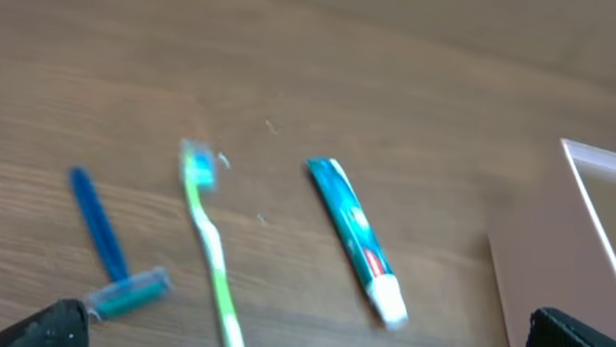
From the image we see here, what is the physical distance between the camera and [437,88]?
0.529 m

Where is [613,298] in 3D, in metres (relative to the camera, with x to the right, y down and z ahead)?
(0.154, 0.063, 0.223)

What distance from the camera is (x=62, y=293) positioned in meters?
0.257

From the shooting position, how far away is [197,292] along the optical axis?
10.95 inches

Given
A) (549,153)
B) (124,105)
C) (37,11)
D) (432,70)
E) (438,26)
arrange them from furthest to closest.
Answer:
(438,26) → (432,70) → (549,153) → (37,11) → (124,105)

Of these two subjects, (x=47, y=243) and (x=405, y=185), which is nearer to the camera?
(x=47, y=243)

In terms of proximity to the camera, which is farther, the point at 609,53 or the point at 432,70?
the point at 609,53

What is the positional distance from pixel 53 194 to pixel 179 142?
3.96 inches

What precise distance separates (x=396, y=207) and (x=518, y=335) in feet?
0.423

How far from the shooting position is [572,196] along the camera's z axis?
277 mm

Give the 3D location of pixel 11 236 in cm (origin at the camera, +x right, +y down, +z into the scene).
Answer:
(-18.2, 3.9, 27.5)

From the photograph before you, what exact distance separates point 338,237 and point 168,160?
0.144m

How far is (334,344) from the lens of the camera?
0.902 feet

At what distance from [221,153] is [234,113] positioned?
0.056 meters

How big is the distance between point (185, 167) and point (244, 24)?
0.834ft

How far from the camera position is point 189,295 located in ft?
0.904

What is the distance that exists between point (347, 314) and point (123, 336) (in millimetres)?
135

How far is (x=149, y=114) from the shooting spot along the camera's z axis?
14.96 inches

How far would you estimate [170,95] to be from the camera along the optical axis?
404mm

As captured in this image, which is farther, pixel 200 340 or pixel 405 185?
pixel 405 185

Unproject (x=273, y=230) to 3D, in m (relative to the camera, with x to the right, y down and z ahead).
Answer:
(-0.025, 0.041, 0.326)

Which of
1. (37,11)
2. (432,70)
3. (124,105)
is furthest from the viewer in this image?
(432,70)

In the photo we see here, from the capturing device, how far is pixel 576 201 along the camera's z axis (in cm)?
27.2
